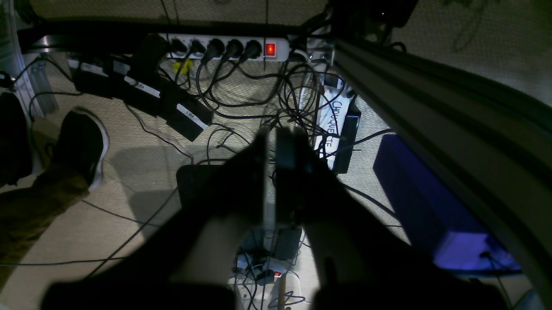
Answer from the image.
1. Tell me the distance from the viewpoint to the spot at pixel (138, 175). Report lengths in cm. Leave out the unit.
75.3
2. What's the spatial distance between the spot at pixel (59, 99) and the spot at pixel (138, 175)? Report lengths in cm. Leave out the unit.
28.9
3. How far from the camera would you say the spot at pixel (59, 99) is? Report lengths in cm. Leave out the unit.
63.4
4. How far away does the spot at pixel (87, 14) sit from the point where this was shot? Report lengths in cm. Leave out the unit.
53.5
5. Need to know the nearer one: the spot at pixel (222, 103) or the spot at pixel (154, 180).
spot at pixel (222, 103)
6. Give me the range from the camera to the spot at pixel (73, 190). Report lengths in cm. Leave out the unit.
62.8
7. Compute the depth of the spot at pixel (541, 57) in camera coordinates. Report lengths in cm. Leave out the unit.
57.2
